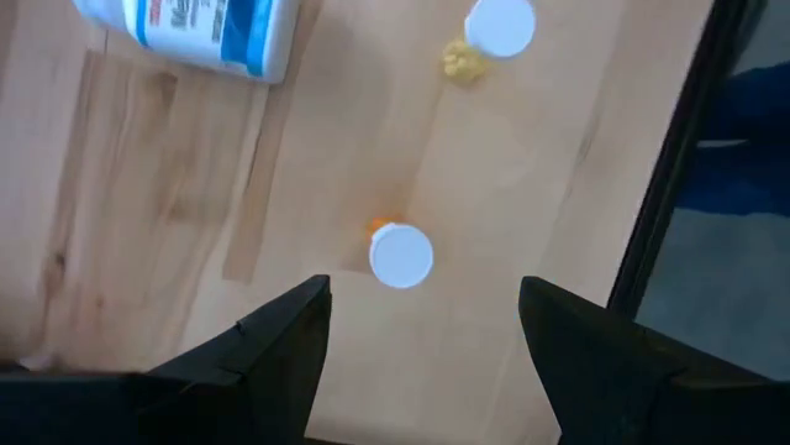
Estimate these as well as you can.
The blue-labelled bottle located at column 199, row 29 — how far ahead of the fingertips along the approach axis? about 0.084 meters
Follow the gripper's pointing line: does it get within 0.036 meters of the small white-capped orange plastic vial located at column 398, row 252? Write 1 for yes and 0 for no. 1
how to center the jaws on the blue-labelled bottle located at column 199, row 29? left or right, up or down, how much left 0.092 meters; up 0.076 meters
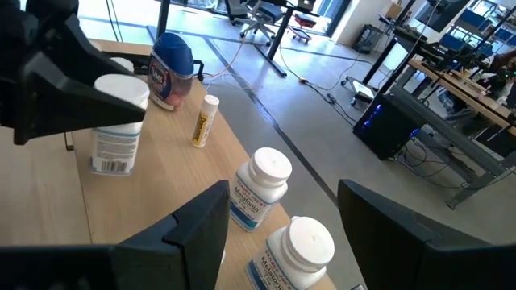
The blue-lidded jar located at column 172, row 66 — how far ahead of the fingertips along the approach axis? about 0.243 meters
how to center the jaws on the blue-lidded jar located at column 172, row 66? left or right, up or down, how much left 0.125 meters; up 0.033 meters
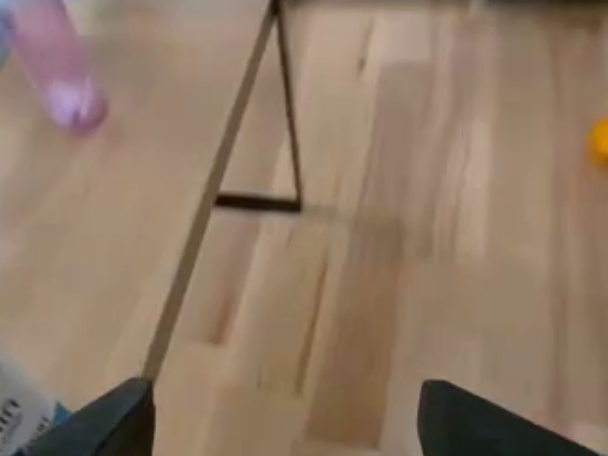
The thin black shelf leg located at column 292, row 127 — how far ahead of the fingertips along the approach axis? about 0.343 meters
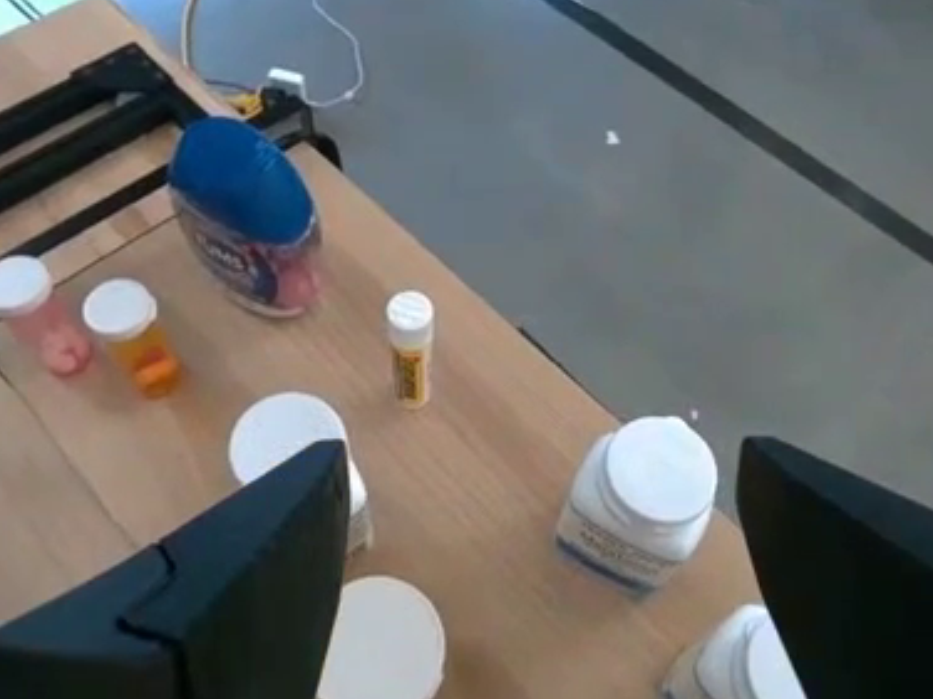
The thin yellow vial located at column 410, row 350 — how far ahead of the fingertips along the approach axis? about 0.202 meters
